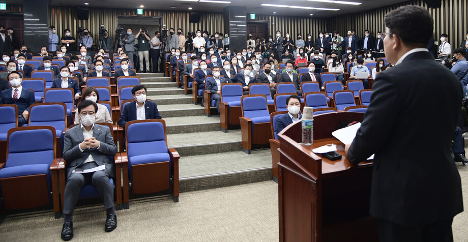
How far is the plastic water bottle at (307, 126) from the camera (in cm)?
147.0
